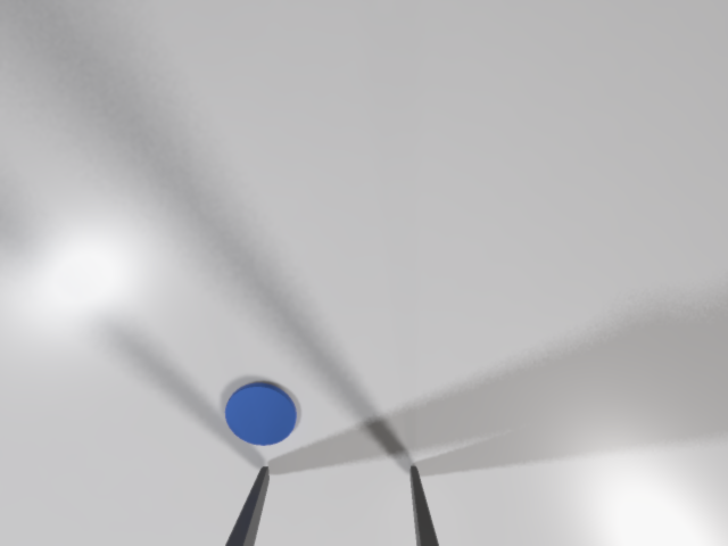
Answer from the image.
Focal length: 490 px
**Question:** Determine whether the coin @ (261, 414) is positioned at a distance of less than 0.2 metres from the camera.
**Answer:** yes

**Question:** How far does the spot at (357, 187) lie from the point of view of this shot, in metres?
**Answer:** 0.122

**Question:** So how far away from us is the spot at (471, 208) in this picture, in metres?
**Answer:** 0.124

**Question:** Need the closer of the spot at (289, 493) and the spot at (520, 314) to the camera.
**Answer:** spot at (520, 314)

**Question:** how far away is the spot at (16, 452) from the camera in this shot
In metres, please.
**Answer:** 0.153

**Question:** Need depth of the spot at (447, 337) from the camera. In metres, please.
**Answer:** 0.136

